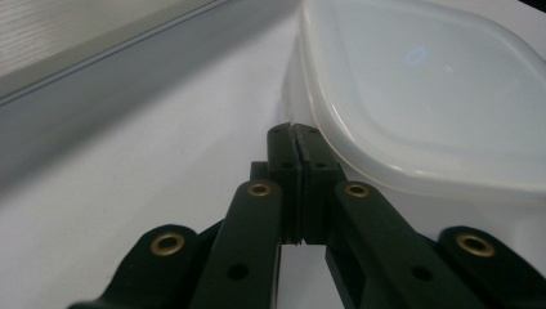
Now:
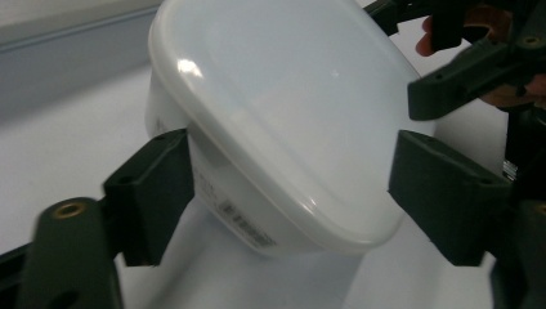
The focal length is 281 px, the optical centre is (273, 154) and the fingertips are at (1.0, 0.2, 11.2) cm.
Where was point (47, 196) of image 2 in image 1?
[135, 219]
